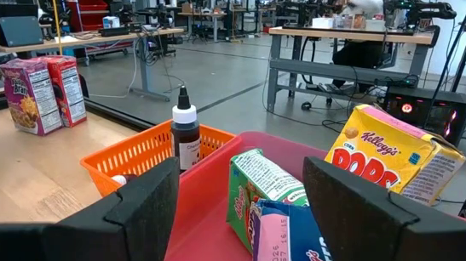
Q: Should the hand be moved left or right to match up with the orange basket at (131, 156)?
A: left
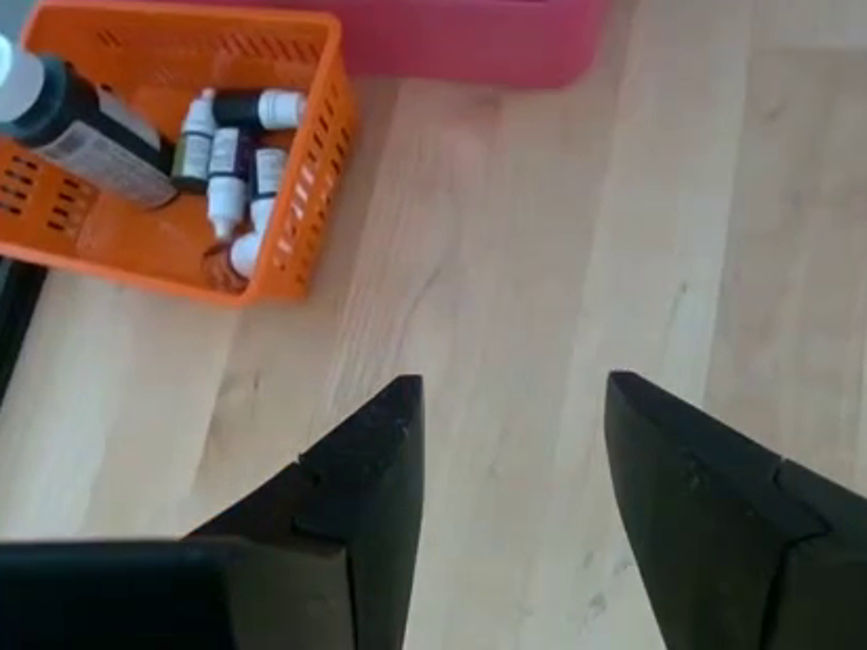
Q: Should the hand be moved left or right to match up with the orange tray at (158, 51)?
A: left
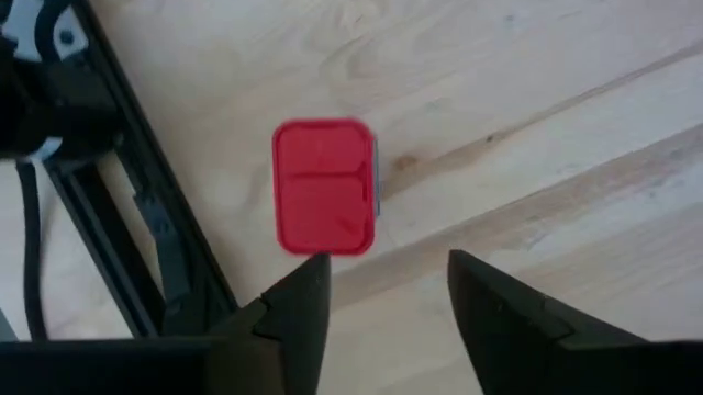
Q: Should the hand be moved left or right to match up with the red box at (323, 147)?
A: left
